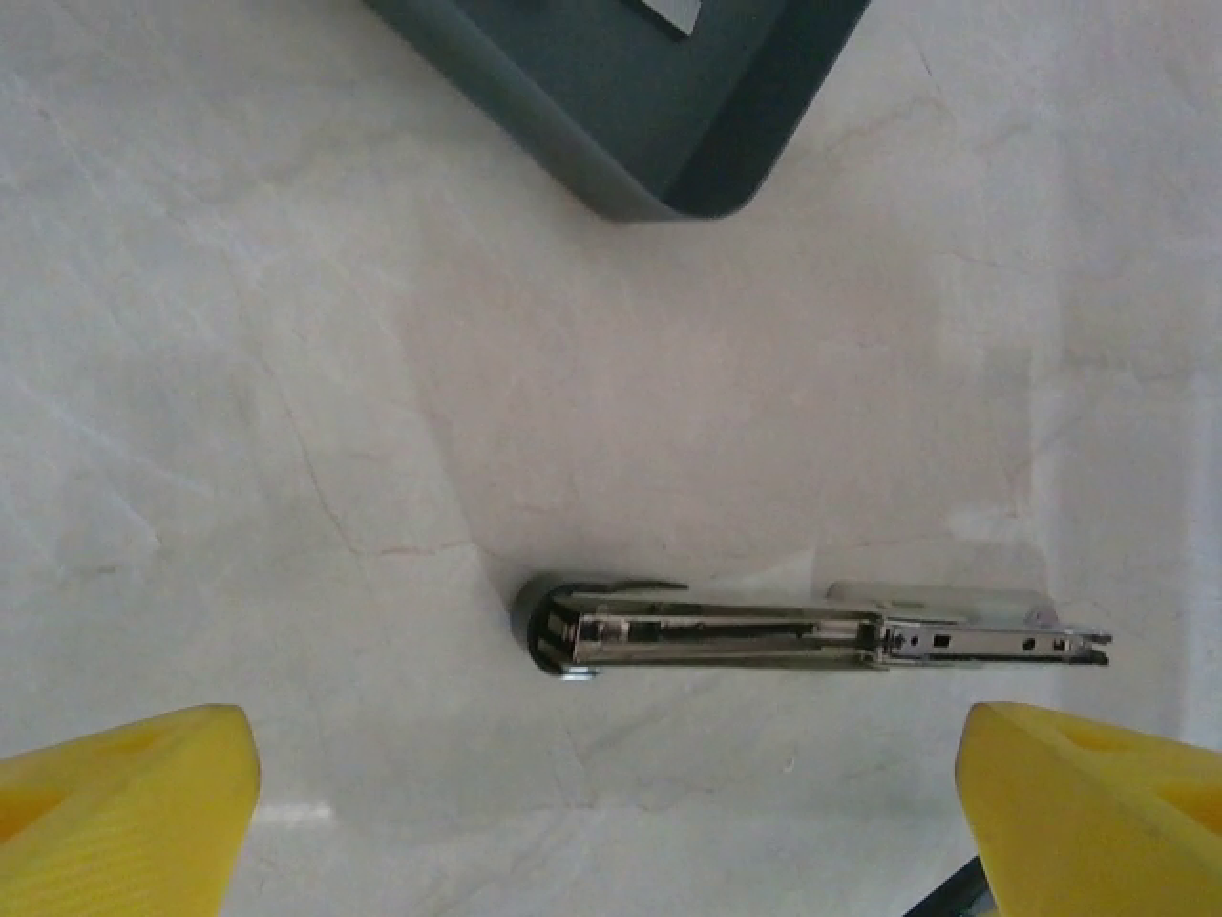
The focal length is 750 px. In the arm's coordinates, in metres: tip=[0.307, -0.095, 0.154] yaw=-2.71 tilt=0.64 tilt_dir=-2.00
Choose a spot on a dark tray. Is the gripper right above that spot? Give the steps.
Dark tray: pixel (659, 125)
Where the gripper would land: (365, 564)
Gap right in the image: about 0.093 m
Gap up in the image: about 0.135 m
Image right, in the arm's axes = (cos(yaw), sin(yaw)) = (cos(-2.71), sin(-2.71)) = (-0.908, -0.418)
Image up, in the arm's axes = (-sin(yaw), cos(yaw)) = (0.418, -0.908)
Move = gap right * image right + gap up * image up = 0.093 * (-0.908, -0.418) + 0.135 * (0.418, -0.908) = (-0.028, -0.161) m
Goal = tip + move = (0.307, -0.095) + (-0.028, -0.161) = (0.279, -0.256) m
Distance to move = sqrt((-0.028)^2 + (-0.161)^2) = 0.163 m
Lined up (within 0.02 m)? 0.163 >= 0.02, so no
